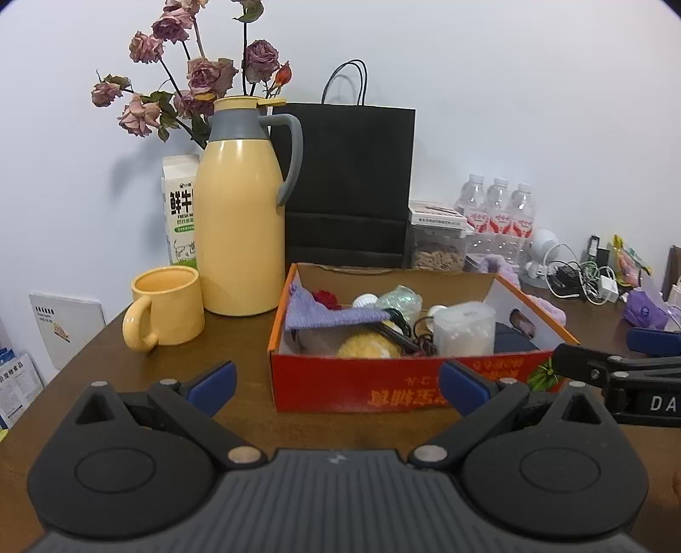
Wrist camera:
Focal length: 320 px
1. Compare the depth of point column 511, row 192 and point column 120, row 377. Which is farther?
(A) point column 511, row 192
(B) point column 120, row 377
A
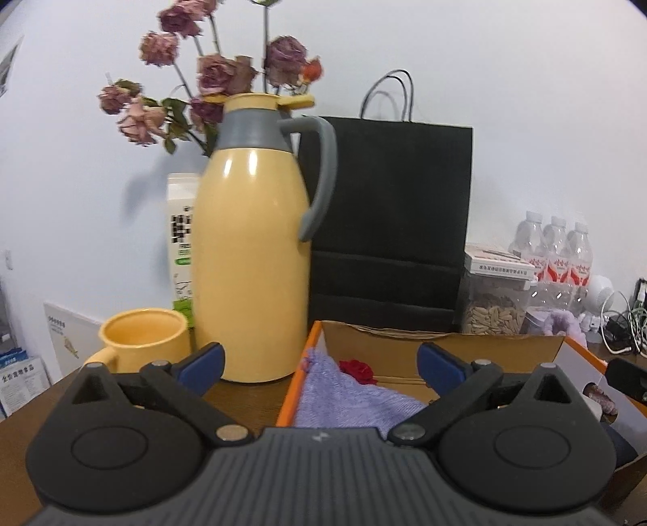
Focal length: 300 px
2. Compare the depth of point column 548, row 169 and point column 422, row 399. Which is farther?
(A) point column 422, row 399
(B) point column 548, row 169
B
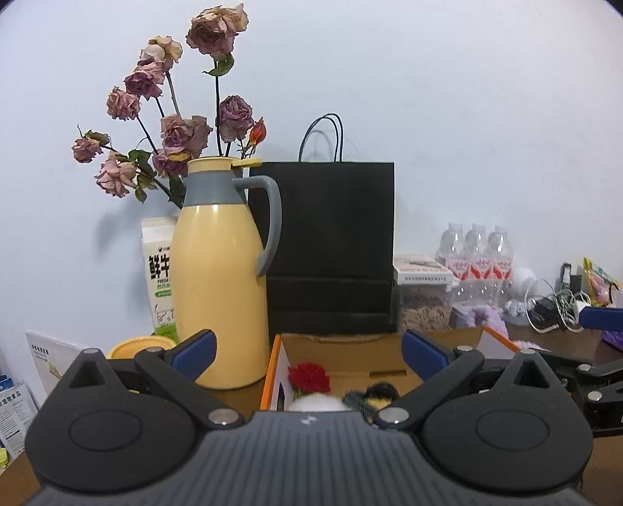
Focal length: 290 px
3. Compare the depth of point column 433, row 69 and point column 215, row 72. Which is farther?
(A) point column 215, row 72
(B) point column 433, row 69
B
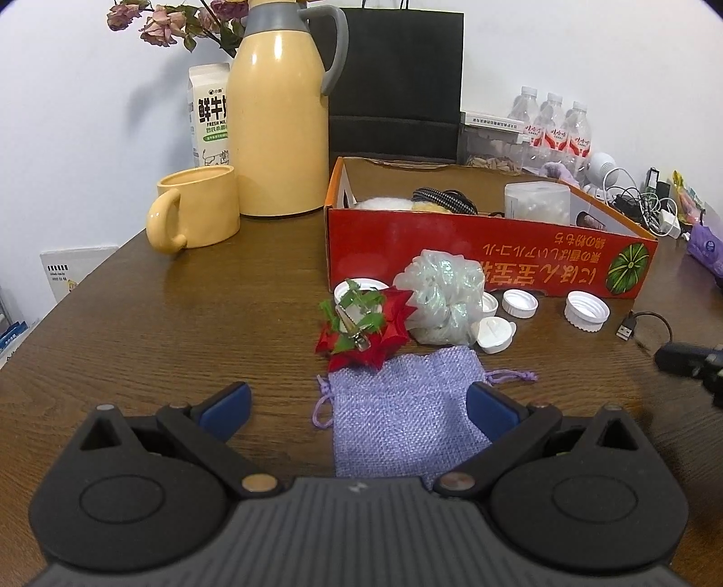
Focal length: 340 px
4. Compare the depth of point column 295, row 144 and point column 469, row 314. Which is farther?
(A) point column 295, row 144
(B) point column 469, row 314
A
